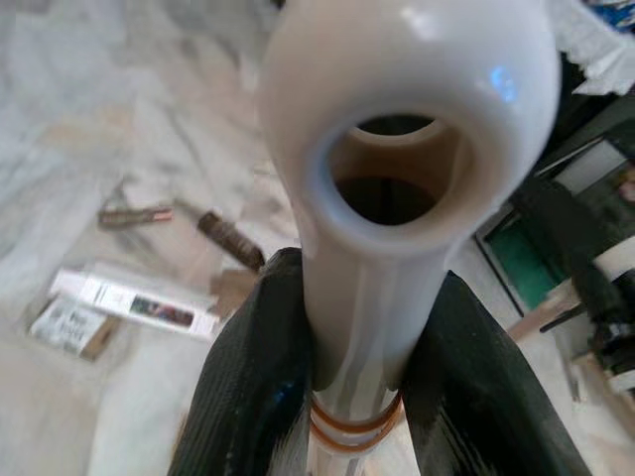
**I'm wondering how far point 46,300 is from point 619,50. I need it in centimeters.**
153.2 cm

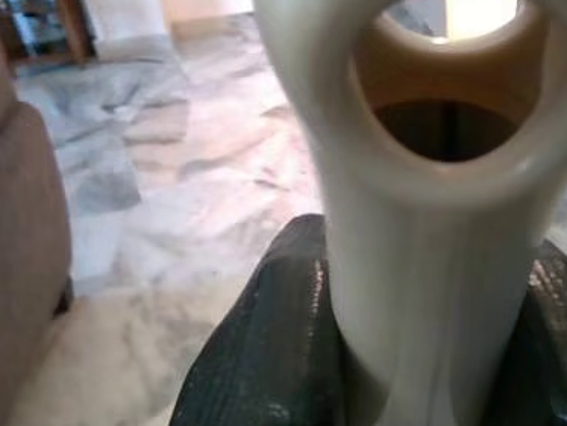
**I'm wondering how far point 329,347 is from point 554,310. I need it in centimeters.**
2.5 cm

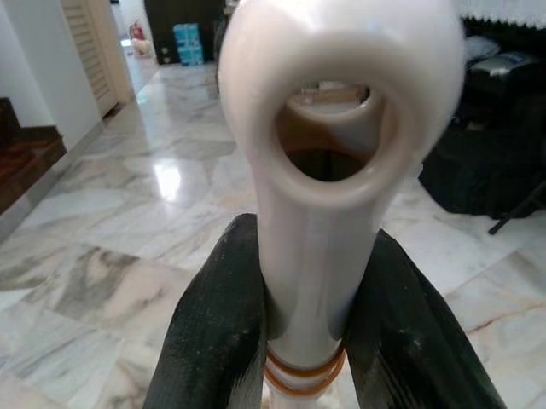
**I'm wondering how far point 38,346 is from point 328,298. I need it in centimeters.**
118.9 cm

